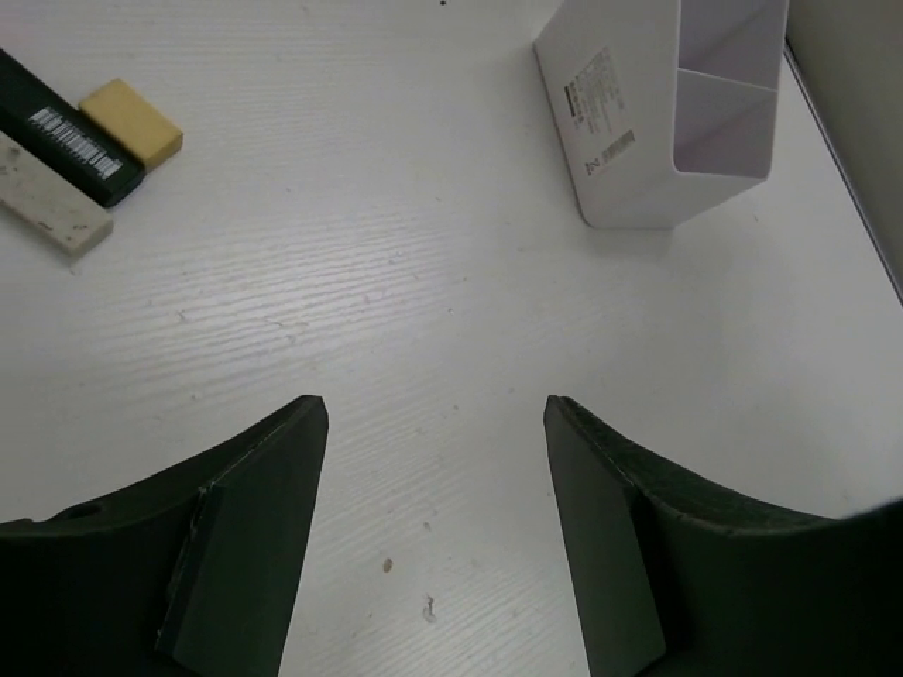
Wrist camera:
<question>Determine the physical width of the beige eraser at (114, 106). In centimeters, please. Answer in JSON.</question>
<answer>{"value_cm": 2.0}</answer>
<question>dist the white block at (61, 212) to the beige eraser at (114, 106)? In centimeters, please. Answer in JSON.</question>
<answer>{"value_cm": 5.1}</answer>
